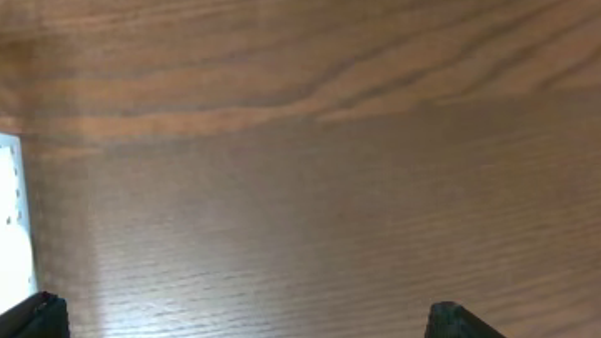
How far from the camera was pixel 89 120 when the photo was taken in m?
0.336

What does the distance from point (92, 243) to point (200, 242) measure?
0.070 m

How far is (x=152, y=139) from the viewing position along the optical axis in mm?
341

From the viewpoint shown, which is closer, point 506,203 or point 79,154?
point 79,154

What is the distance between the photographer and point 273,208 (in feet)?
1.149

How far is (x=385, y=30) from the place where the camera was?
0.351 meters

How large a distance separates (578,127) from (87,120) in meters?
0.317

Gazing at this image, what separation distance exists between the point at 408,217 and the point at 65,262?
224 millimetres

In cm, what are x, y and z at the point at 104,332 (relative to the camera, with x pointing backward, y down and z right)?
(-34.4, 10.6, -12.8)

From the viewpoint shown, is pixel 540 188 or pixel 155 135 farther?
pixel 540 188

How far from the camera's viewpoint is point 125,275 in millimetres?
343

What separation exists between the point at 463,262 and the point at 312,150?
121 millimetres

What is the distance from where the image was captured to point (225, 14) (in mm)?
341

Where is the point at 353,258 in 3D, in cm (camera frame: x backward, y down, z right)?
(-35.6, 5.7, 3.3)

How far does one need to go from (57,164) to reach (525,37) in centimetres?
31.3

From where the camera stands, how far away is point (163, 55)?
339mm

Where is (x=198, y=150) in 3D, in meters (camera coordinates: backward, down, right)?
(-0.344, -0.012, -0.066)

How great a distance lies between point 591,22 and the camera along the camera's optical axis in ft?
1.192

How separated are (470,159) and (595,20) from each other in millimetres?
120

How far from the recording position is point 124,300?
34.4 cm

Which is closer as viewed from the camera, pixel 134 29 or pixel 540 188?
pixel 134 29
